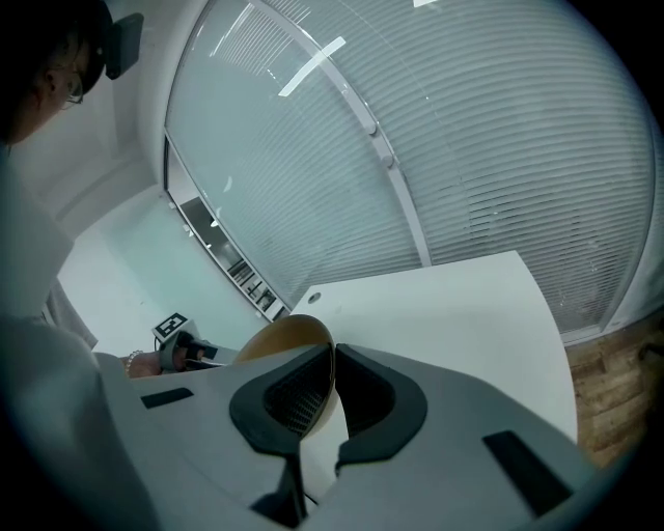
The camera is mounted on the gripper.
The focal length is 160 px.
[request] At what distance from the camera does the table at (457, 310) appear? No need to be exact.
[reply] ~269 millimetres
[request] Which one's nearer, the spot at pixel (376, 263) or the spot at pixel (446, 187)?
[reply] the spot at pixel (446, 187)
[request] What's the distance to the spot at pixel (452, 311) from the camera position? No need to be exact.
[reply] ~275 millimetres
[request] Relative to the spot at pixel (376, 341), how far back does the spot at pixel (424, 283) sit? No need to be exact.
[reply] ~56 millimetres
[request] Estimate the distance that separates the spot at pixel (229, 331) and the spot at pixel (459, 314). No need to be exact.
[reply] ~2026 millimetres
